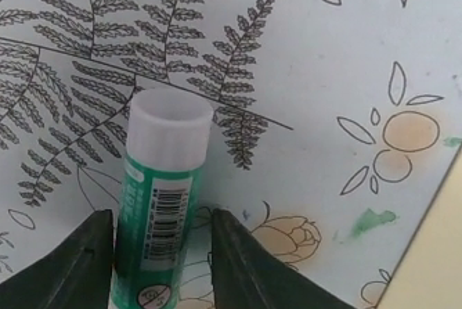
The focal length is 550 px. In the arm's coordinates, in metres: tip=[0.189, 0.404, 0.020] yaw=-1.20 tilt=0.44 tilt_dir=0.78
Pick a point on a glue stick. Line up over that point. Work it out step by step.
Glue stick: pixel (170, 121)
Spot straight below the gripper: (161, 224)
Offset right in the image: about 0.004 m
Offset up in the image: about 0.035 m
Image right, in the arm's axes = (cos(yaw), sin(yaw)) = (cos(-1.20), sin(-1.20)) = (0.362, -0.932)
Image up, in the arm's axes = (-sin(yaw), cos(yaw)) = (0.932, 0.362)
Move = offset right * image right + offset up * image up = 0.004 * (0.362, -0.932) + 0.035 * (0.932, 0.362) = (0.034, 0.009) m
Goal = tip + move = (0.189, 0.404) + (0.034, 0.009) = (0.223, 0.413) m
Distance to move = sqrt(0.034^2 + 0.009^2) = 0.035 m
Lined up before moving (within 0.02 m)? 0.035 >= 0.02, so no
